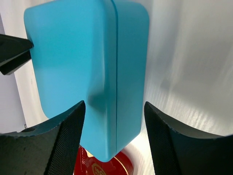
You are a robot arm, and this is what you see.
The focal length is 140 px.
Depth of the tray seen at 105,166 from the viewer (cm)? About 29.1 cm from the camera.
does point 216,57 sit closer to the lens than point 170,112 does yes
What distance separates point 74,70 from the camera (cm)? Maybe 15.8 cm.
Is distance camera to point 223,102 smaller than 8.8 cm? no
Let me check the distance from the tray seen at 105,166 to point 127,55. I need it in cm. They're about 24.9 cm apart.
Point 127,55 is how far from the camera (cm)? The depth is 13.7 cm.
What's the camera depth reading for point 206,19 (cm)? Around 12.0 cm.
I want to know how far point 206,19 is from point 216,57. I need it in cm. Approximately 3.3 cm.
